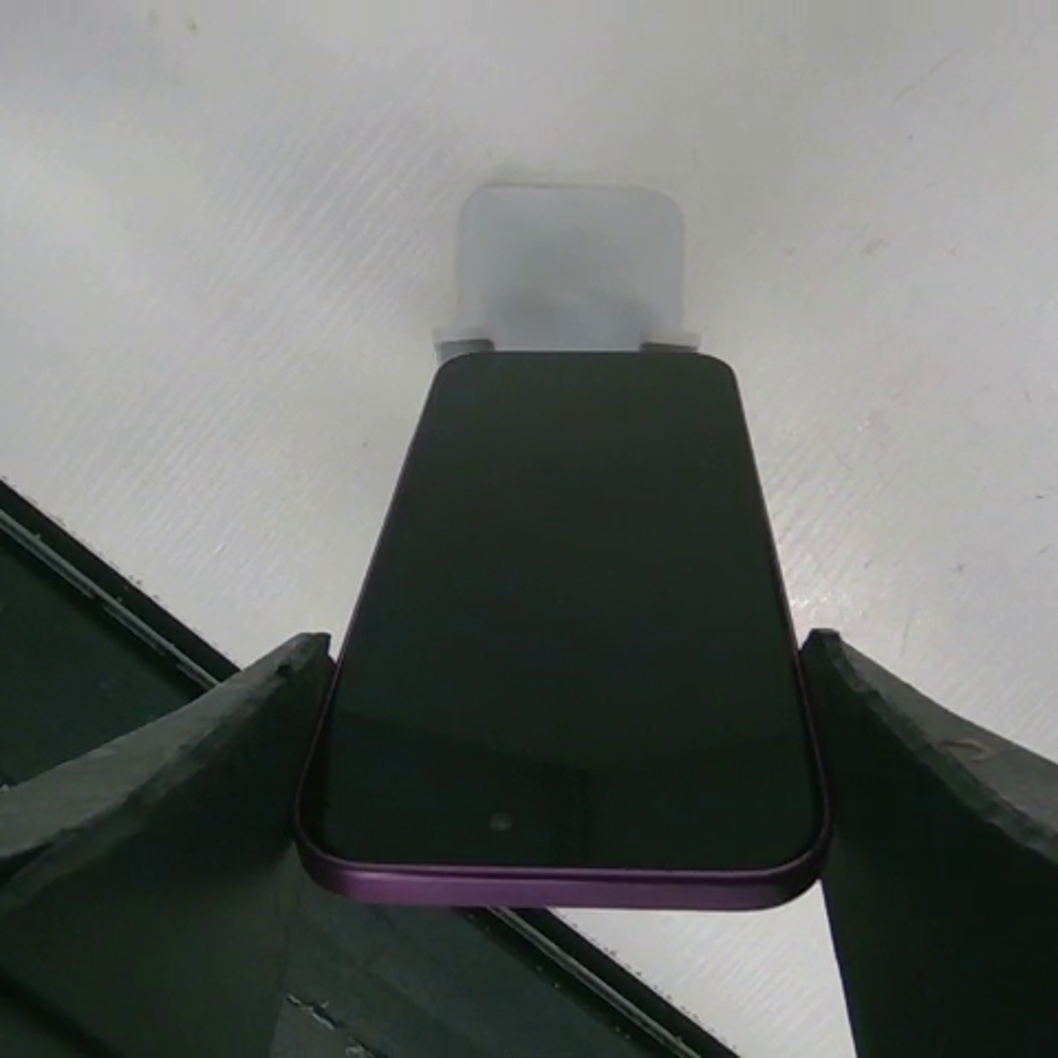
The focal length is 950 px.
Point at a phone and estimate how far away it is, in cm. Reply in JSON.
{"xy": [565, 761], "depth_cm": 13.0}
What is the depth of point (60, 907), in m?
0.07
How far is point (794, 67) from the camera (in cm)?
27.9
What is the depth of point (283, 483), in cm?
29.8
